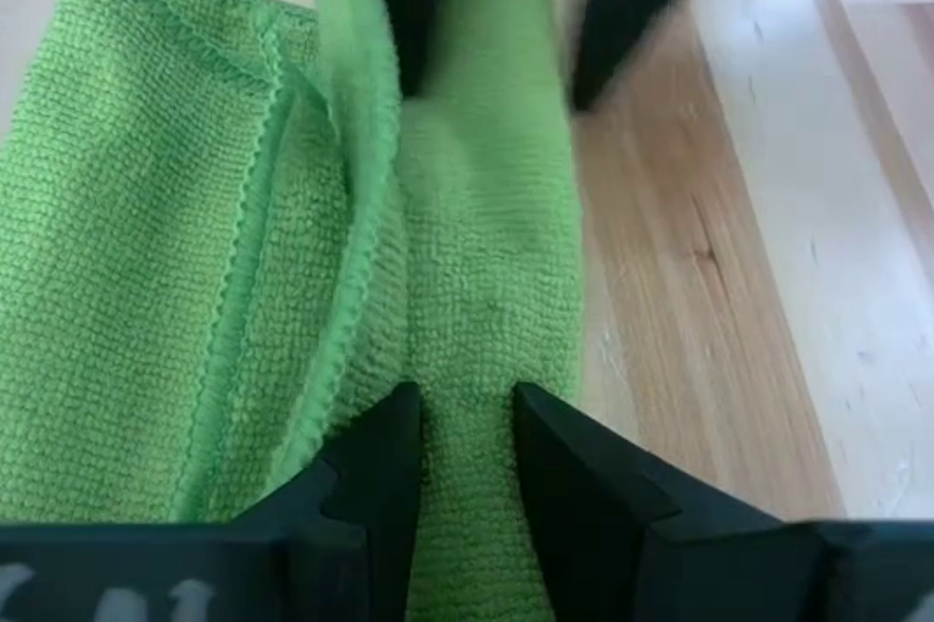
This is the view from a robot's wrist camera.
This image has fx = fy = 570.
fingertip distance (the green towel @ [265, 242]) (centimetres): 5
